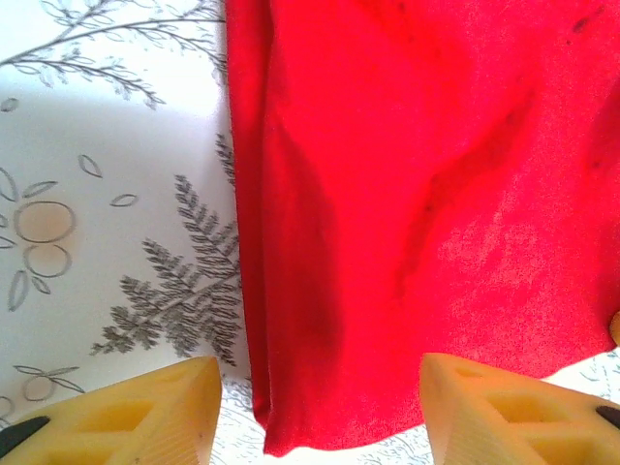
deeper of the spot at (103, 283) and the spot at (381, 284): the spot at (381, 284)
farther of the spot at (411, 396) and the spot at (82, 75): the spot at (411, 396)
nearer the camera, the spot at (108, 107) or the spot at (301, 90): the spot at (108, 107)
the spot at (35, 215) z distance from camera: 3.8 in
